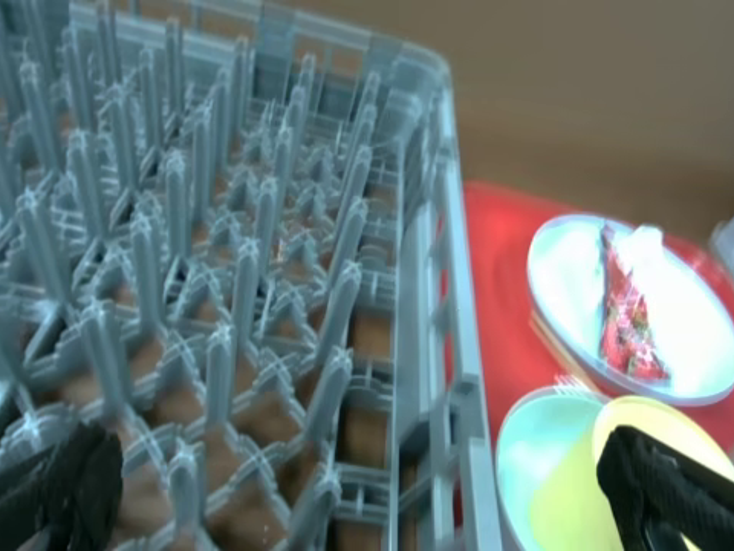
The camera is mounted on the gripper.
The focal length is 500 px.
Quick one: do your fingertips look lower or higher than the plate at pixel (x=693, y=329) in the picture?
lower
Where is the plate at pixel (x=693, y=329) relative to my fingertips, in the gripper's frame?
28.2 cm to the right, 15.3 cm down, 28.8 cm forward
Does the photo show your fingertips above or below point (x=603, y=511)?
above
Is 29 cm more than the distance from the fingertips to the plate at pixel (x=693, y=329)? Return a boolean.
false
